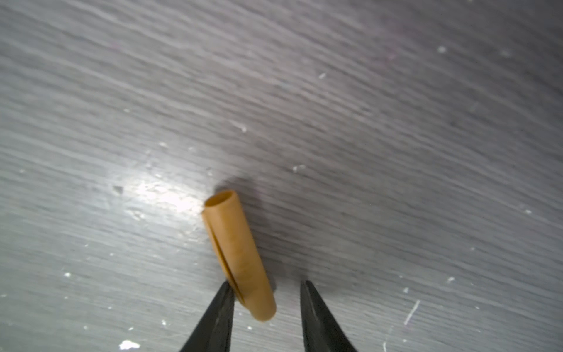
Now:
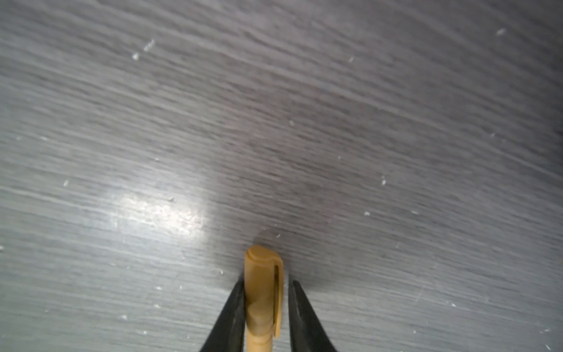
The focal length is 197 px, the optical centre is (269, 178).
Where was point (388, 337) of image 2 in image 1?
[440, 254]
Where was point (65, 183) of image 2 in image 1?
out of view
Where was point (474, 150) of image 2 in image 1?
out of view
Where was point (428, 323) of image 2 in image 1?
[492, 237]
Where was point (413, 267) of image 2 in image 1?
[489, 147]
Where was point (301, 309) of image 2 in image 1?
on the gripper
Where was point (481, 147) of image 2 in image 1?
out of view
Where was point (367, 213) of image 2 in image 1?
[442, 48]
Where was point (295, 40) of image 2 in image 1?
out of view
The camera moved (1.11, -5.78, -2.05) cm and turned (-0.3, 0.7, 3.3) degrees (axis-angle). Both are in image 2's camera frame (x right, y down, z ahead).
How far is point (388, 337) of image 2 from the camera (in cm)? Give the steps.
In image 1: (440, 254)
Lens distortion: small, but non-square pixels can throw off triangulation
Estimated depth ≈ 11.3 cm
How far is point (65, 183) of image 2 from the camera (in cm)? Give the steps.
In image 1: out of view, so can't triangulate
Estimated depth ≈ 7.6 cm
